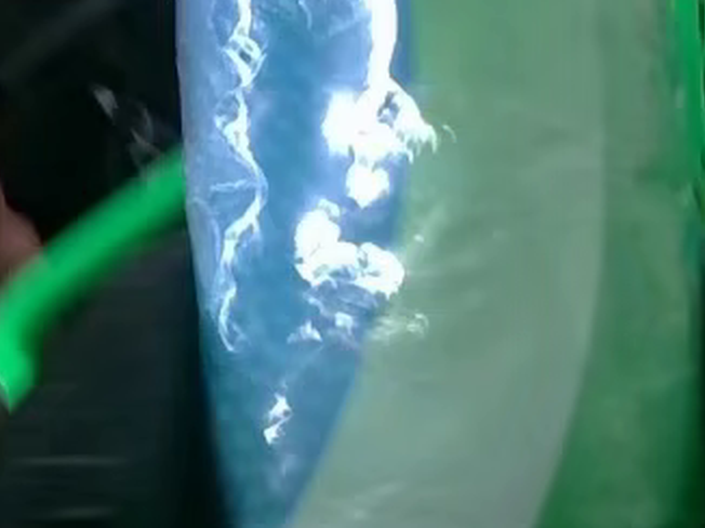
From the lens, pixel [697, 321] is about 0.07 meters away.
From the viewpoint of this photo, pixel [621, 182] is 0.07 meters away.
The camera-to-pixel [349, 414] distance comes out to 0.07 meters.
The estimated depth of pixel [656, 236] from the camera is 0.07 meters.
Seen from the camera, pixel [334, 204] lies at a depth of 0.07 meters.
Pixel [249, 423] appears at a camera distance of 0.07 meters.
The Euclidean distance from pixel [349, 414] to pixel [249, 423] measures 0.01 meters.
